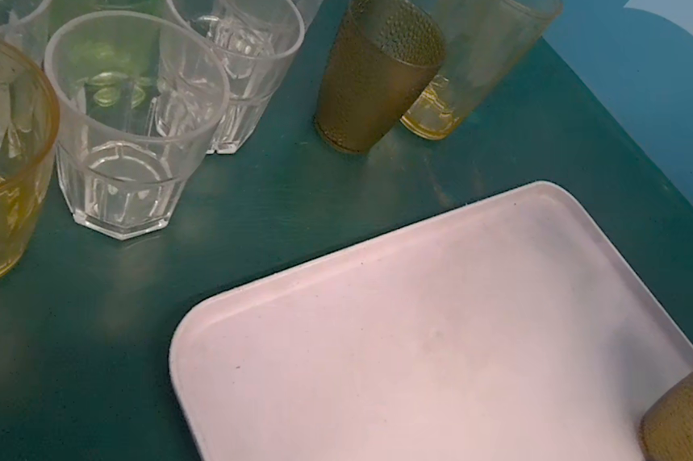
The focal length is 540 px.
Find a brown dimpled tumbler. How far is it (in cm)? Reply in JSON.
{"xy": [386, 54], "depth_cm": 34.2}
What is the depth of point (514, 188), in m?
0.477
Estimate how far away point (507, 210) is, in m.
0.453
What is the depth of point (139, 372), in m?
0.261
